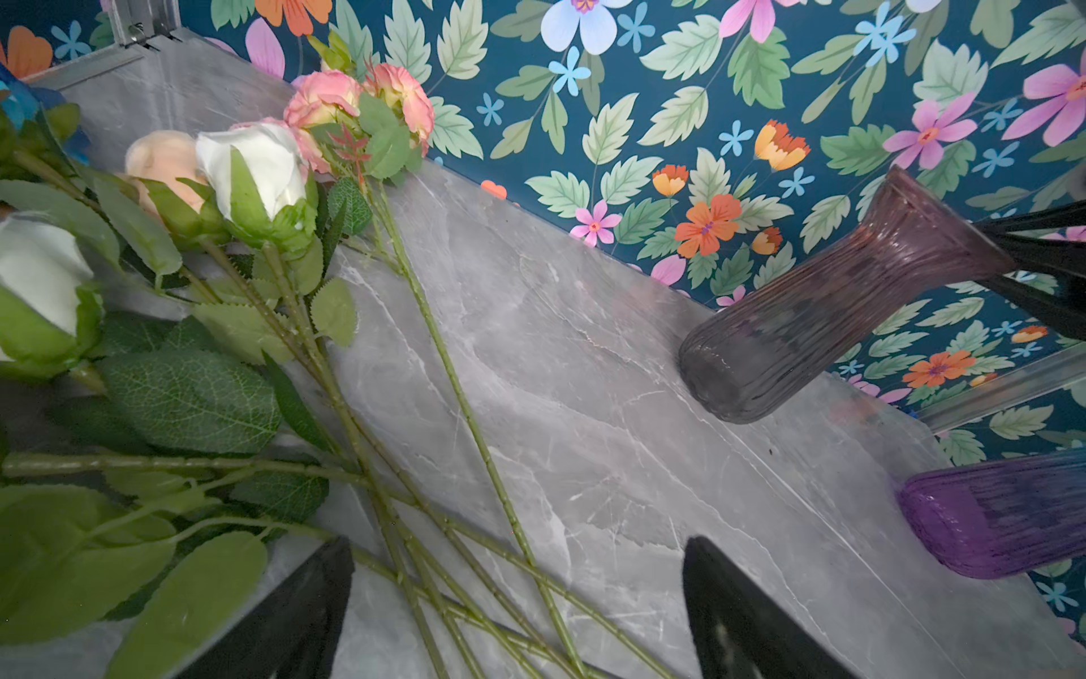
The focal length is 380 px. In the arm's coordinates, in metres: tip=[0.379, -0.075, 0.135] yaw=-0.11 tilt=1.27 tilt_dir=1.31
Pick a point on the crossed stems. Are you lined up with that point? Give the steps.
Crossed stems: pixel (470, 423)
Spot straight below the gripper: (404, 635)
Error right in the picture ≈ 0.016 m
Error up in the picture ≈ 0.103 m
Picture right, in the arm's axes = (cos(yaw), sin(yaw)) = (cos(-0.11), sin(-0.11)) = (0.994, -0.110)
Picture up, in the arm's axes = (-sin(yaw), cos(yaw)) = (0.110, 0.994)
Move = error right × picture right + error up × picture up = 0.016 × (0.994, -0.110) + 0.103 × (0.110, 0.994) = (0.027, 0.101) m
Goal = tip + move = (0.379, -0.075) + (0.027, 0.101) = (0.406, 0.026) m
Length of the move = √(0.027² + 0.101²) = 0.105 m
Lined up (within 0.02 m)? 0.105 ≥ 0.02, so no
